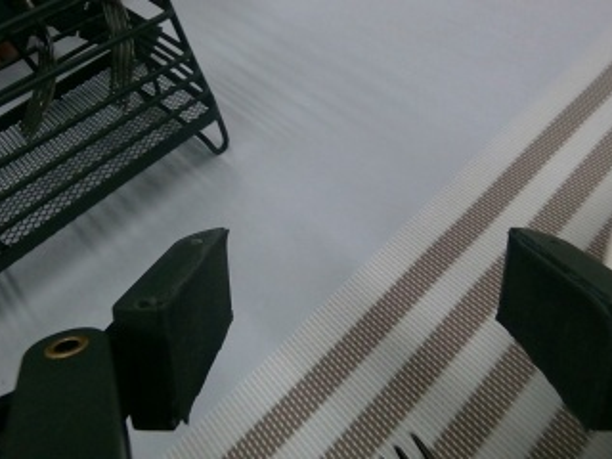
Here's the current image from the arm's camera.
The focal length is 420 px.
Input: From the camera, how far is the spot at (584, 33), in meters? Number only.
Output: 0.224
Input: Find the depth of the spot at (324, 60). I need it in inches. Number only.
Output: 9.5
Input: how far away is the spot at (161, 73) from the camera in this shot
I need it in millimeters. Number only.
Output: 164
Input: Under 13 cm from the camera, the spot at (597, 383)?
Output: Yes
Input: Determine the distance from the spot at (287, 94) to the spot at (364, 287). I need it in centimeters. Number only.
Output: 12.3
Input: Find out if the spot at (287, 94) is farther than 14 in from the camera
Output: No
